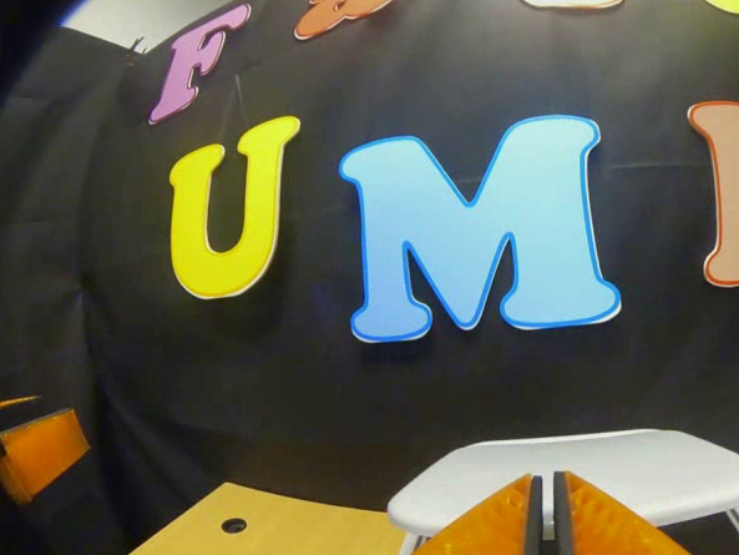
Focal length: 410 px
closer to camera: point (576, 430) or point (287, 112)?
point (576, 430)
